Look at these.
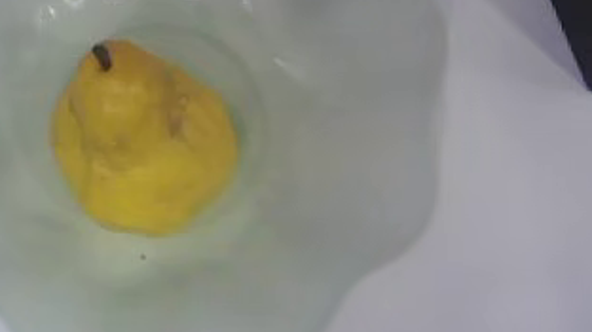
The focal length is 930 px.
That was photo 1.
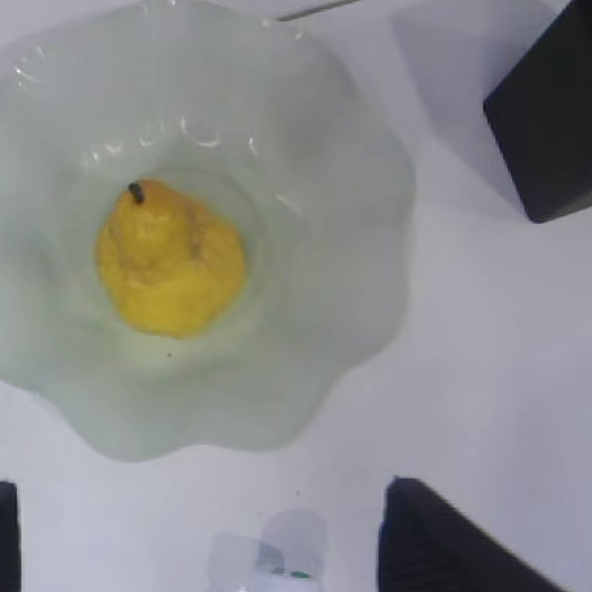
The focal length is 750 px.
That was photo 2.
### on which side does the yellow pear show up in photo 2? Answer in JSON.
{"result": "left"}

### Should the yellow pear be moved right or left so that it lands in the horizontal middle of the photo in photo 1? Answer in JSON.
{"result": "right"}

